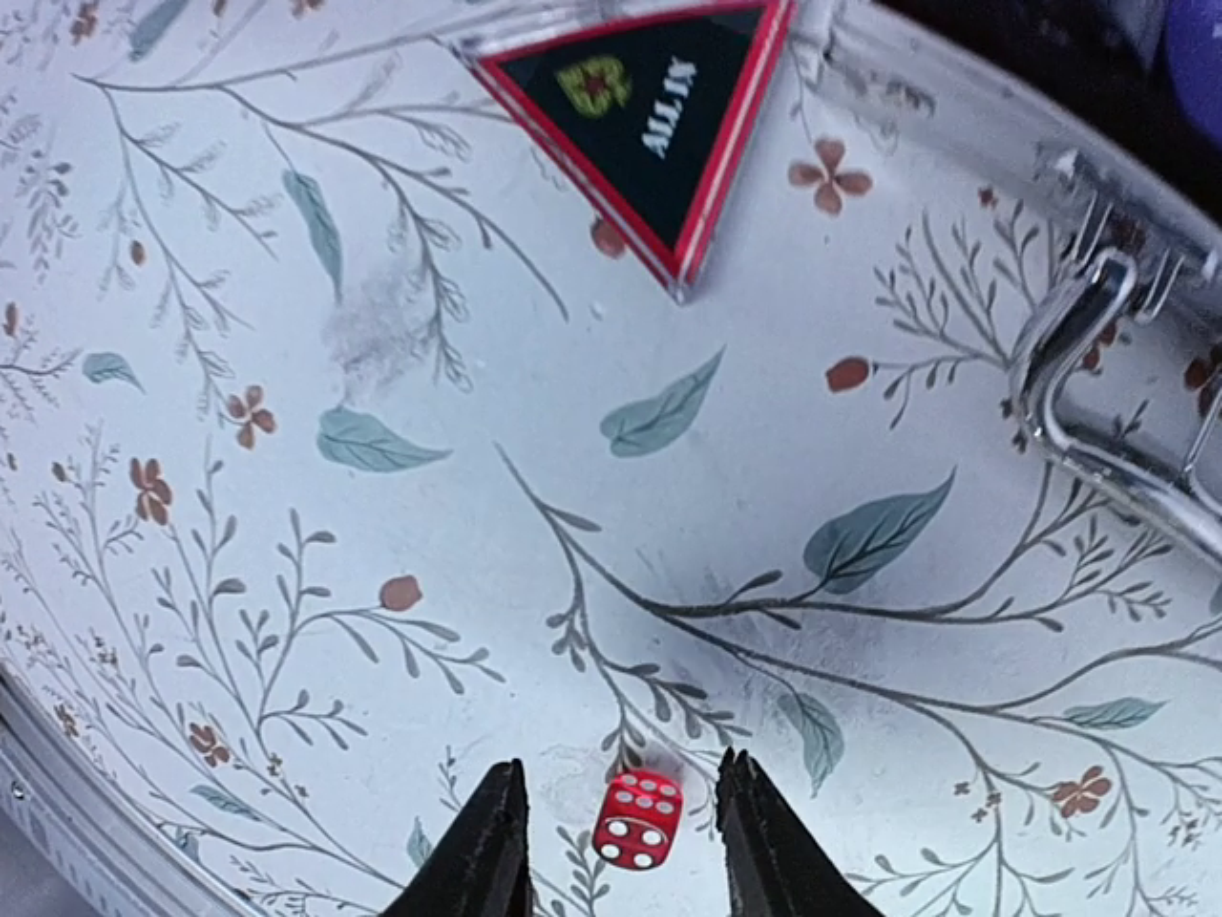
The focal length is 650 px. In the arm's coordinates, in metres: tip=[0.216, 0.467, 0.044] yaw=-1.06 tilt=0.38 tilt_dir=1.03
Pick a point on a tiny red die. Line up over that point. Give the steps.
Tiny red die: at (642, 803)
Going straight down, the gripper lands at: (653, 698)
Gap right in the picture: about 0.000 m
Gap up in the picture: about -0.019 m
Picture right, in the arm's axes = (cos(yaw), sin(yaw)) = (cos(-1.06), sin(-1.06)) = (0.489, -0.872)
Picture up, in the arm's axes = (-sin(yaw), cos(yaw)) = (0.872, 0.489)
Move = gap right * picture right + gap up * picture up = 0.000 * (0.489, -0.872) + (-0.019) * (0.872, 0.489) = (-0.017, -0.009) m
New position = tip + move = (0.216, 0.467) + (-0.017, -0.009) = (0.199, 0.458) m
Distance to move = sqrt((-0.017)^2 + (-0.009)^2) = 0.019 m
Lined up before moving (within 0.02 m)? 0.019 < 0.02, so yes
